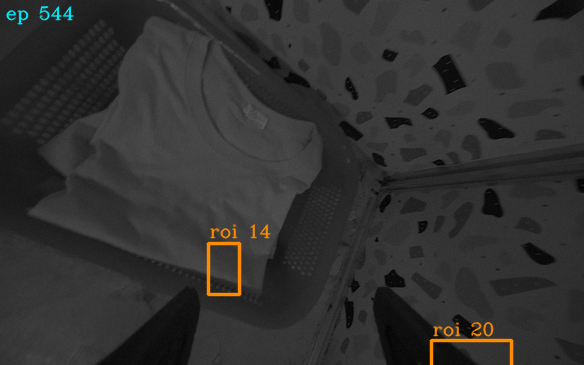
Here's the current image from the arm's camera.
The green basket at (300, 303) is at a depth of twenty-six centimetres.
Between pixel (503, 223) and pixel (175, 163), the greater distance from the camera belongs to pixel (503, 223).
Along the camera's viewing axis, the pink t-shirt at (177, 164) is twenty-five centimetres out.
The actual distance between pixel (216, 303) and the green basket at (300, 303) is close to ten centimetres.
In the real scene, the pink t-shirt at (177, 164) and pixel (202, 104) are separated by seven centimetres, point to point.
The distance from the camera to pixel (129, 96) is twenty-two centimetres.
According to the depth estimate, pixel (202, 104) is twenty-five centimetres from the camera.
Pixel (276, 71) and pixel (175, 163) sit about twenty-seven centimetres from each other.
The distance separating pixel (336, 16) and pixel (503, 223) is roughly thirty-seven centimetres.
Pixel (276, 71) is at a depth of forty centimetres.
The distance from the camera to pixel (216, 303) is twenty-two centimetres.
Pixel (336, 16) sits twenty-eight centimetres from the camera.
